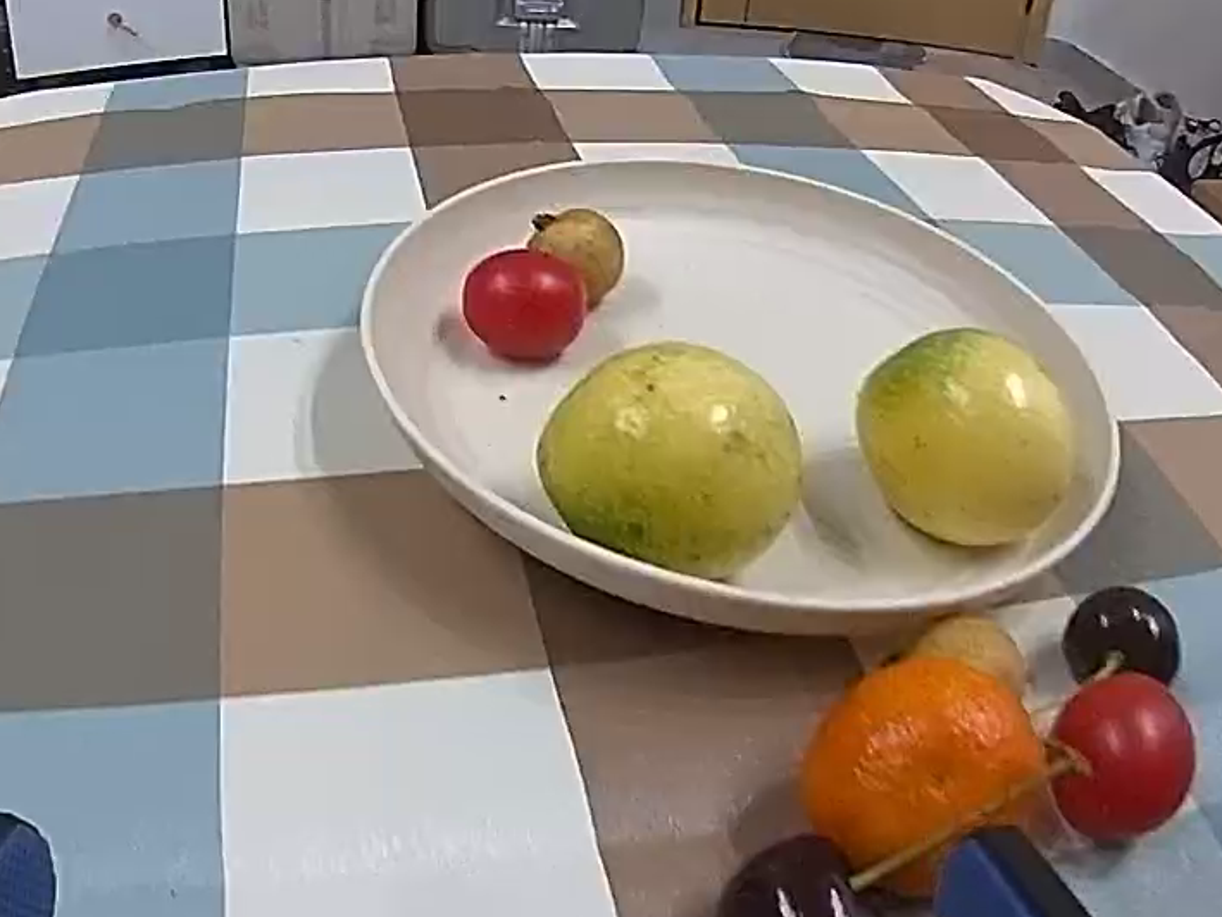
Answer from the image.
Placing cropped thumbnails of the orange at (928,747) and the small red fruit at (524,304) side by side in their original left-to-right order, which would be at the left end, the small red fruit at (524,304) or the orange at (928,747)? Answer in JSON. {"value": "the small red fruit"}
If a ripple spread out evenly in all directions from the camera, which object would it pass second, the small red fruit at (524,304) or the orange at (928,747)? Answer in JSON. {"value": "the small red fruit"}
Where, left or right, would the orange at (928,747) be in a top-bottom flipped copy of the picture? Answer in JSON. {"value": "right"}
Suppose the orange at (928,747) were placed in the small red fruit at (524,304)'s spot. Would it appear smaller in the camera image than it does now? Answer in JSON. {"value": "yes"}
